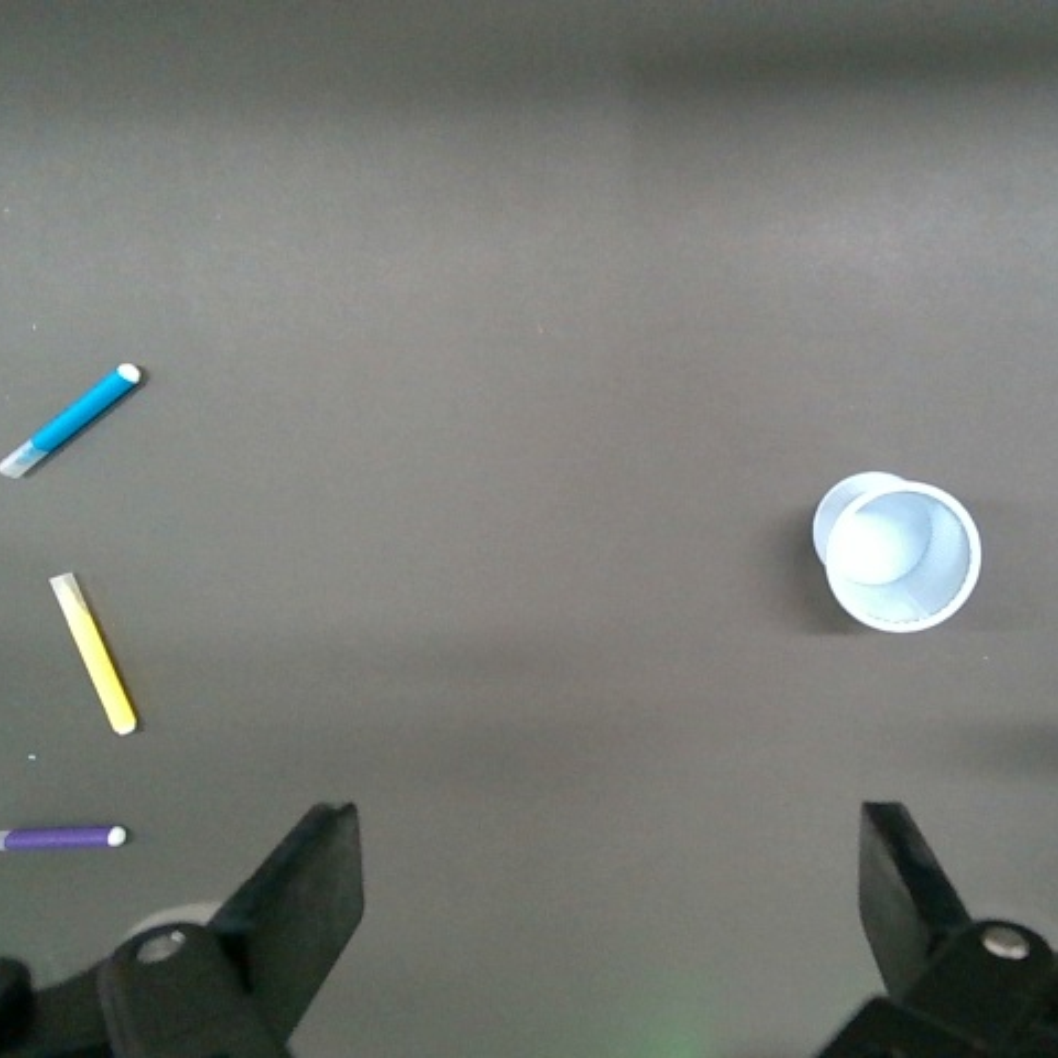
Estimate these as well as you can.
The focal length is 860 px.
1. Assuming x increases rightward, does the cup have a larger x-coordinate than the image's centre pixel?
yes
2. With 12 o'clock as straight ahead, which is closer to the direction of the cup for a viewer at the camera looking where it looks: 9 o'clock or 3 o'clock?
3 o'clock
